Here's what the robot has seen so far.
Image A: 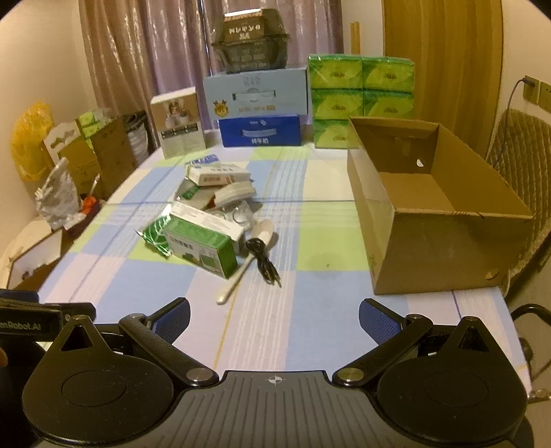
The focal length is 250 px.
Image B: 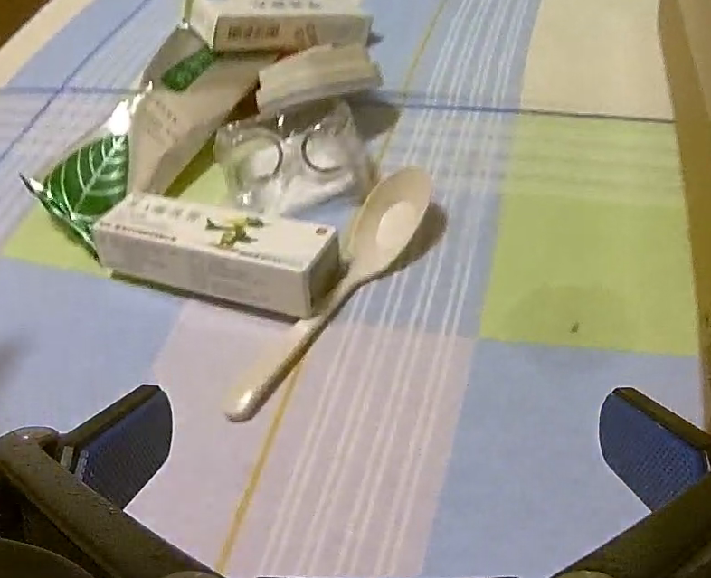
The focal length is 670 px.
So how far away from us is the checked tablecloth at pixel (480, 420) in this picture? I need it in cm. 27.1
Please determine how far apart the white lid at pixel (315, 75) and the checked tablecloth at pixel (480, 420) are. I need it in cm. 21.1
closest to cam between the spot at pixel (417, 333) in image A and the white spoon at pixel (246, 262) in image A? spot at pixel (417, 333) in image A
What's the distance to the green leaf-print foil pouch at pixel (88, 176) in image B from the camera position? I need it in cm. 36.9
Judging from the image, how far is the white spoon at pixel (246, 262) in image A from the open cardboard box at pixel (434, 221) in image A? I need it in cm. 24.9
